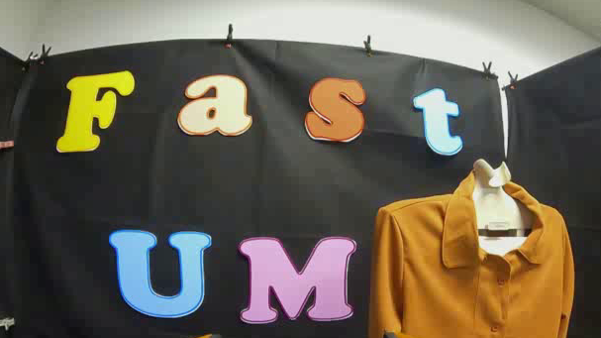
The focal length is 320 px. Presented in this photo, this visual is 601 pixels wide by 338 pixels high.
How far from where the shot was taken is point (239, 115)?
3.329ft

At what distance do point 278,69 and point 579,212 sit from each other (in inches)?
45.83

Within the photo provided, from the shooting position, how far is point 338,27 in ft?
3.783

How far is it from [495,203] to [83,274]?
1.156 m

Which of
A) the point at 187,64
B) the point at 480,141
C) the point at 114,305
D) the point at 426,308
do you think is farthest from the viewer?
the point at 480,141

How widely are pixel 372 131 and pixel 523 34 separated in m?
1.259

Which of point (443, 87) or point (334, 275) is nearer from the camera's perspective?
point (334, 275)

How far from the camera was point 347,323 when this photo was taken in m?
0.936

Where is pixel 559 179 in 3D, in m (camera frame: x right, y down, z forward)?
(0.930, 0.010, 0.894)

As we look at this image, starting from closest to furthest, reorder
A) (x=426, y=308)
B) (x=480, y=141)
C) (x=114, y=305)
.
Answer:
(x=426, y=308) < (x=114, y=305) < (x=480, y=141)

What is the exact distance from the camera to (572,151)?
33.33 inches

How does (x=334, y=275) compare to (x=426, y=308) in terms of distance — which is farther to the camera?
(x=334, y=275)

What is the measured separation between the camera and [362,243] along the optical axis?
1001 mm

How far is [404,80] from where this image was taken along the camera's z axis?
44.85 inches

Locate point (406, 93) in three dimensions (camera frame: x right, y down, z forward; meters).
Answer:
(0.387, -0.327, 1.130)

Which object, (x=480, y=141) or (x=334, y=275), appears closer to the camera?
(x=334, y=275)

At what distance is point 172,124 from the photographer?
97.3 centimetres

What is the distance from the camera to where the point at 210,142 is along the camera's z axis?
38.81 inches

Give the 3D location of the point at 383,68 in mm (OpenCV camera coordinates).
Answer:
(305, -435, 1135)

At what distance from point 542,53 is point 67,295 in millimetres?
2528

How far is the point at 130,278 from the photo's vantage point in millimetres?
864

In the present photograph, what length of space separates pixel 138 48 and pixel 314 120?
711 millimetres

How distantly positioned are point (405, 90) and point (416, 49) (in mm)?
258
